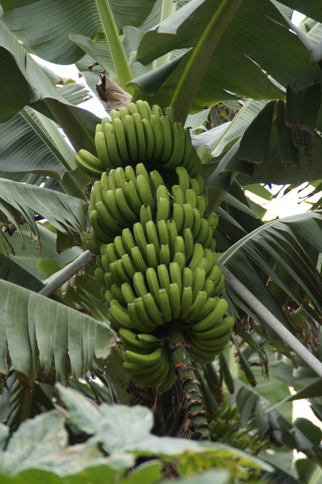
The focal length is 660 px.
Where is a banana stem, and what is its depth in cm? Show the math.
Pixel: (188, 382)
Endpoints: (172, 321), (202, 439)
Size in pixels = √((202 − 172)² + (439 − 321)²) = 122 px
True size ≈ 38.1 cm
Distance from the camera = focal length × true size ÷ size in pixels = 660 × 38.1 ÷ 122 = 206.1 cm
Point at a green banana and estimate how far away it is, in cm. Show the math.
Pixel: (88, 163)
Endpoints: (75, 153), (101, 174)
Size in pixels = √((101 − 75)² + (174 − 153)²) = 33 px
True size ≈ 12.6 cm
Distance from the camera = focal length × true size ÷ size in pixels = 660 × 12.6 ÷ 33 = 252.0 cm
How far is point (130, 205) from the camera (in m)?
2.281
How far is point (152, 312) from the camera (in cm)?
207.1
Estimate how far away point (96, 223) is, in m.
2.290
